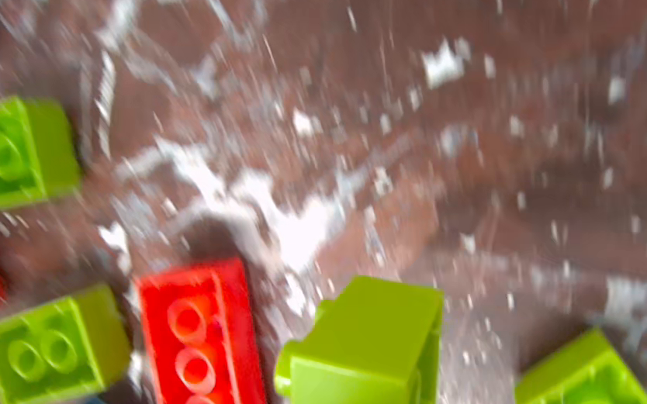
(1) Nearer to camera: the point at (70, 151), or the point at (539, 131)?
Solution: Depth-wise, of the point at (70, 151) and the point at (539, 131), the nearer is the point at (539, 131).
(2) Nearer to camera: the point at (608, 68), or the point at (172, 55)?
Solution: Depth-wise, of the point at (608, 68) and the point at (172, 55), the nearer is the point at (608, 68).
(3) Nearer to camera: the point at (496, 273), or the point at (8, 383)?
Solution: Depth-wise, of the point at (496, 273) and the point at (8, 383), the nearer is the point at (496, 273).
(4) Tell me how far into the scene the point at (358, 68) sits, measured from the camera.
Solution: Along the camera's viewing axis, the point at (358, 68) is 0.175 m out.
